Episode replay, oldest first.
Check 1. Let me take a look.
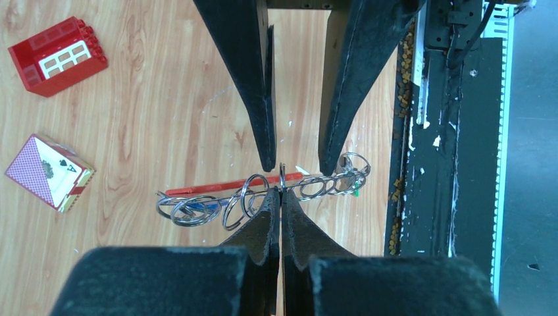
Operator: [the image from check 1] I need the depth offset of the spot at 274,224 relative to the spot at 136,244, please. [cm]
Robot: Approximately -28.3cm.
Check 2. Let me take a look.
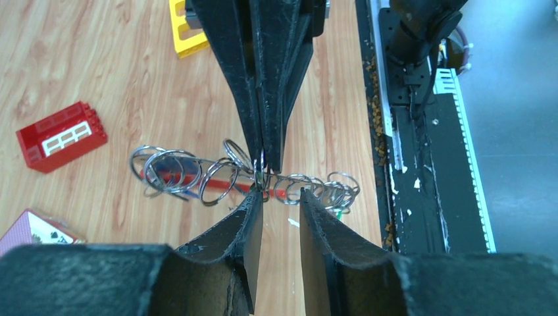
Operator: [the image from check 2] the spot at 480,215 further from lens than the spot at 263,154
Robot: Yes.
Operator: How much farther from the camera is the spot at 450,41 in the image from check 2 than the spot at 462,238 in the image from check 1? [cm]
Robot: 13.1cm.
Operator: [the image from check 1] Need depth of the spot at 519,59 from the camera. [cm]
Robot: Approximately 38.2cm.
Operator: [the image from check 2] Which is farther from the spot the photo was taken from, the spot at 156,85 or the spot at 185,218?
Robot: The spot at 156,85.
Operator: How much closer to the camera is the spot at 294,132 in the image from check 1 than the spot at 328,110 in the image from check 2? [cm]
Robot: 6.5cm.
